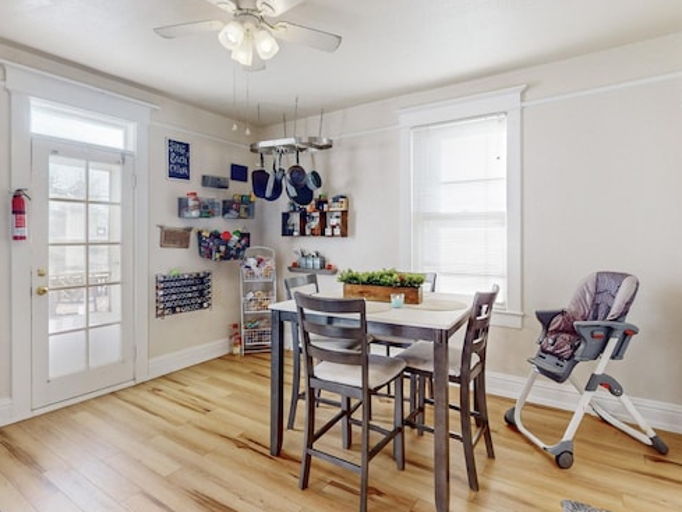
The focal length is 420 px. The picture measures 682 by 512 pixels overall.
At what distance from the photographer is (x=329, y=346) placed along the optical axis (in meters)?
2.72

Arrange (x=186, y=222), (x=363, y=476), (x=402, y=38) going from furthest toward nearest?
(x=186, y=222)
(x=402, y=38)
(x=363, y=476)

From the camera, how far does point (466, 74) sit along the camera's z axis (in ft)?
10.9

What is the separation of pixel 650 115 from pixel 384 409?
2679 mm

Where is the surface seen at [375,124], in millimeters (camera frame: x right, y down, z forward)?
(322, -1246, 3948)

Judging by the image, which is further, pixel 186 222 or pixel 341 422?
pixel 186 222

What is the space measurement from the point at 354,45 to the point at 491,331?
2.40m

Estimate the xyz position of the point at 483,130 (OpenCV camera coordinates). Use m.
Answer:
(1.16, -1.03, 3.46)

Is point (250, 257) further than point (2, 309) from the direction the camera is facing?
Yes

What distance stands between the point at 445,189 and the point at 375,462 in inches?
88.5

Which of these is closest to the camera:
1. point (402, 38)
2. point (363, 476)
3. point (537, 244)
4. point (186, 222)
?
point (363, 476)

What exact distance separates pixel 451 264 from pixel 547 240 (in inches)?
30.3

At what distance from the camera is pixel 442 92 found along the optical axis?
358cm

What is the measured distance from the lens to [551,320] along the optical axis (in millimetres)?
2858

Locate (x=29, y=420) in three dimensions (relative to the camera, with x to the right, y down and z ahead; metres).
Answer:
(-2.14, 1.13, 2.83)

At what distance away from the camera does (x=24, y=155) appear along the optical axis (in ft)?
9.08

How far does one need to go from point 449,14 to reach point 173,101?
8.51 feet

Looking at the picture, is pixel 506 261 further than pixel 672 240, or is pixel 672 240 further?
pixel 506 261

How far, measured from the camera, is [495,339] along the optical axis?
346cm

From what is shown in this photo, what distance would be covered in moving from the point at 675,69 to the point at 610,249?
1.20 meters

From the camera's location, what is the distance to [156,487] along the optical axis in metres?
2.15

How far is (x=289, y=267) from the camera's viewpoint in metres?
4.56

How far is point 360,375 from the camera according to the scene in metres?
2.09
